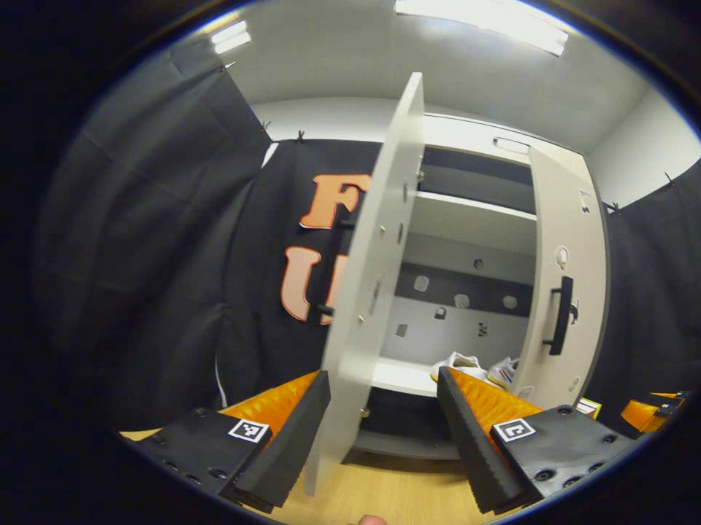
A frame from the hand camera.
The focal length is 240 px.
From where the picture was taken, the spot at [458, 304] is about 65.5 centimeters away.
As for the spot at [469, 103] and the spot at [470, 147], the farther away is the spot at [469, 103].
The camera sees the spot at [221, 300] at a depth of 88.0 centimeters.
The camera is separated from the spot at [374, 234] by 20.6 centimeters.
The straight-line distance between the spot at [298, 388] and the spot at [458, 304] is 65.0 centimeters.
